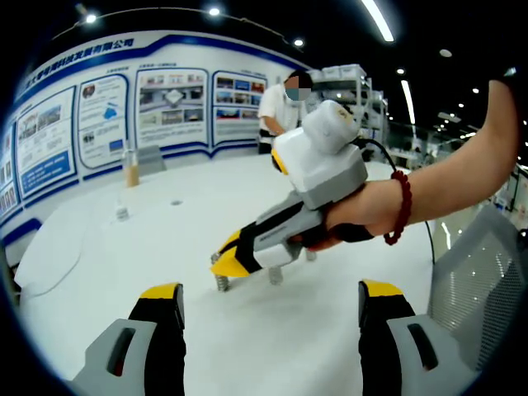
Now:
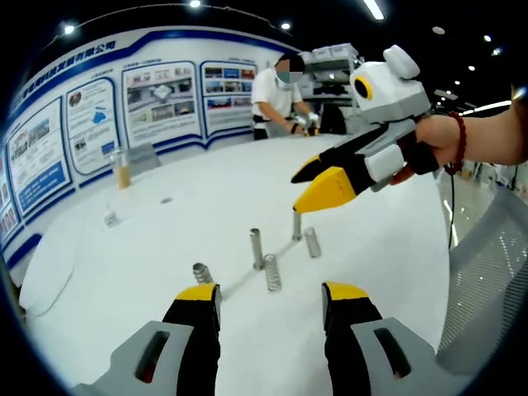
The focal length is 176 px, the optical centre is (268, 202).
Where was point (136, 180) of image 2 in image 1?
[144, 180]
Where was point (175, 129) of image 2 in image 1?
[182, 134]
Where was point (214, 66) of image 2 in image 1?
[226, 76]
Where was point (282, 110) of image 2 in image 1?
[288, 126]
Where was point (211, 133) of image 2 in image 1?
[217, 142]
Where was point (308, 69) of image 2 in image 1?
[316, 87]
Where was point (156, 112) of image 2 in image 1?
[166, 116]
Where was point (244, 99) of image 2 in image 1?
[252, 112]
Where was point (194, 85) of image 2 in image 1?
[205, 93]
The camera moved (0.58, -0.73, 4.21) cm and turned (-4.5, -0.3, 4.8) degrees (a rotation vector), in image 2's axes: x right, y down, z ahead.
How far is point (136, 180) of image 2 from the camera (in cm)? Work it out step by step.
Same point in image 1: (144, 180)
Lens distortion: too large to triangulate
Depth by eye ≈ 68.6 cm
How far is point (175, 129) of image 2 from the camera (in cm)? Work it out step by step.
Same point in image 1: (182, 134)
Lens distortion: too large to triangulate
Depth by eye ≈ 177.8 cm
